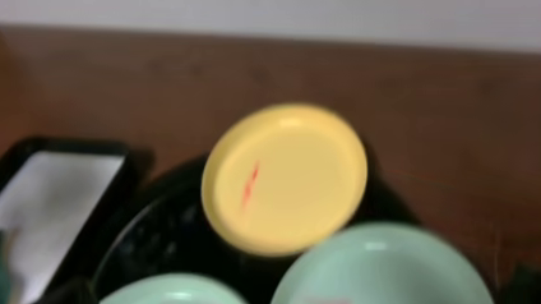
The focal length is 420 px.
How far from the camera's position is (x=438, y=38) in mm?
602

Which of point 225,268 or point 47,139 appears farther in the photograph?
point 47,139

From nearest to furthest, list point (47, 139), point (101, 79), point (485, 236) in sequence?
point (485, 236) < point (47, 139) < point (101, 79)

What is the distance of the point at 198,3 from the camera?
725 millimetres

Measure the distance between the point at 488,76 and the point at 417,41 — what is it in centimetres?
12.0

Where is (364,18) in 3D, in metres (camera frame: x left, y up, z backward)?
(-0.144, 0.204, -0.626)

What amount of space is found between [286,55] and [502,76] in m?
0.316

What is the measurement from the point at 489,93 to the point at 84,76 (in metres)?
0.647

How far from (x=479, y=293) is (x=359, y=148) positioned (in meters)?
0.184

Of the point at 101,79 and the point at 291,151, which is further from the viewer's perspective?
the point at 101,79

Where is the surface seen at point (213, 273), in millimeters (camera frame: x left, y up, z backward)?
(56, -122, -419)

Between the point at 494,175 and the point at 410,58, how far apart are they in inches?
9.37

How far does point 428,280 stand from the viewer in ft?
1.157

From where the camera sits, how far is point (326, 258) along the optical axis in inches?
15.31

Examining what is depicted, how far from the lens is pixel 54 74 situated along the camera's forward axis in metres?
0.760

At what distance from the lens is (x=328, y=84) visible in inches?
23.42

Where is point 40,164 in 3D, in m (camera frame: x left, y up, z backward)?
(0.311, -0.016, -0.573)

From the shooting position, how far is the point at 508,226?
392mm

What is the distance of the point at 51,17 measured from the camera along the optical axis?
899mm

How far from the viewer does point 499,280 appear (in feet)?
1.178

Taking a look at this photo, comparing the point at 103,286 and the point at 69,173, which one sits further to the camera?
the point at 69,173

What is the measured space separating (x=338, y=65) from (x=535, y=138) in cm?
28.3

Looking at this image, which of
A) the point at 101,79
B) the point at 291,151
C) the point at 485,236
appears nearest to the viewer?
the point at 485,236
